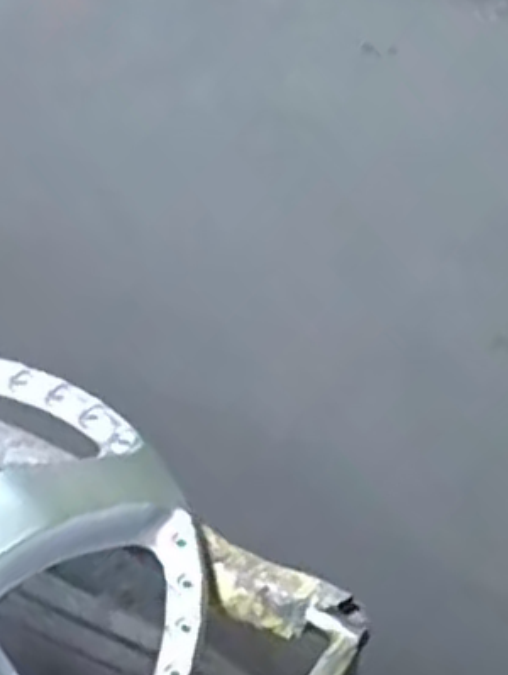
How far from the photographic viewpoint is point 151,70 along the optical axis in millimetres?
848

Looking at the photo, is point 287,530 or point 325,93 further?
point 287,530

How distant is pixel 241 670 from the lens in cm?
113.9

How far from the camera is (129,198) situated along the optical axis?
95.0cm

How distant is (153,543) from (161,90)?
346 millimetres

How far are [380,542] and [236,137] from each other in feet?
1.38

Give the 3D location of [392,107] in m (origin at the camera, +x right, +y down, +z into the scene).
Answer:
(0.094, -0.155, 0.774)

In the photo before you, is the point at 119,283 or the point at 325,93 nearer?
the point at 325,93

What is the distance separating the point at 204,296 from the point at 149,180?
0.405ft

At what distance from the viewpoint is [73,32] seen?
86.8 cm

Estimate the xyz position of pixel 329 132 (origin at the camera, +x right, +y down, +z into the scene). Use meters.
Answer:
(0.055, -0.145, 0.818)

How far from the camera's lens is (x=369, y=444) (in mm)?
1030

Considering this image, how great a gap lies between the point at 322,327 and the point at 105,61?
27.7cm

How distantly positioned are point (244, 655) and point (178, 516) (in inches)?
19.25

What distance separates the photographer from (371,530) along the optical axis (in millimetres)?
1064

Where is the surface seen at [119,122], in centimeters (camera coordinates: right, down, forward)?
(-10.1, -16.3, 89.5)

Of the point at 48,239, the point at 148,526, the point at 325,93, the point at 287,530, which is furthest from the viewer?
the point at 287,530

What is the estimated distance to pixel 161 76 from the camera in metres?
0.85

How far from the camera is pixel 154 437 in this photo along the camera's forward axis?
1080mm

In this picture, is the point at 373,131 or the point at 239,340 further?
the point at 239,340

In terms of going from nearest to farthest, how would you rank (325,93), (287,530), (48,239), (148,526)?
(148,526) → (325,93) → (48,239) → (287,530)

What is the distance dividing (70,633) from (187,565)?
2.270ft

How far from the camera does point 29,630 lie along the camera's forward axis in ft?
4.31
